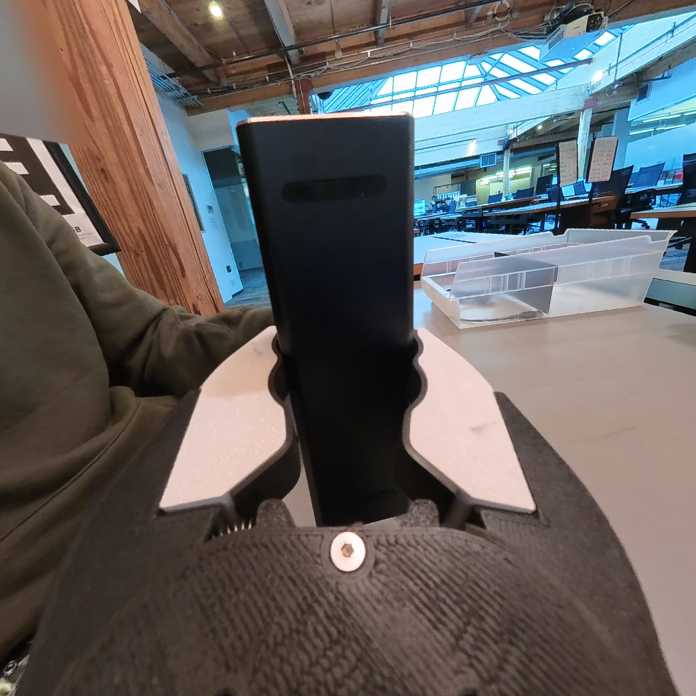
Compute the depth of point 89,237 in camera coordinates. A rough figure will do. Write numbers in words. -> Sixty-three centimetres.
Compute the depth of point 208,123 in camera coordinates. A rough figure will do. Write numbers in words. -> Four hundred sixty centimetres.
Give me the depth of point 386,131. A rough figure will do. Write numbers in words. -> Eight centimetres.
